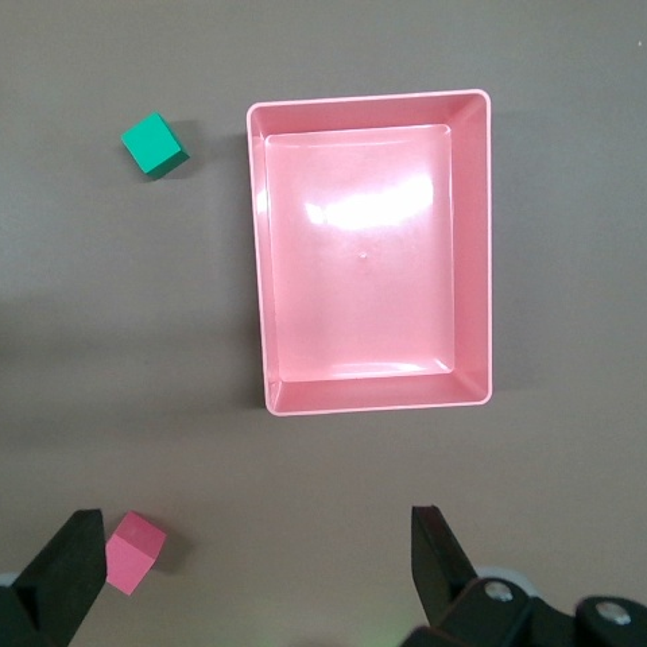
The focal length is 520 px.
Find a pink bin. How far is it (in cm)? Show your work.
Location: (472, 248)
Edges: (367, 99), (385, 409)
Apparent size = sqrt((385 - 367)**2 + (409 - 99)**2) = 311 px
Physical size ~ 32.7 cm
Distance from the camera = focal length * physical size / apparent size = 520 * 32.7 / 311 = 54.7 cm
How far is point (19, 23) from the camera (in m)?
0.591
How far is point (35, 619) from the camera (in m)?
0.111
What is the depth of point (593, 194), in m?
0.612
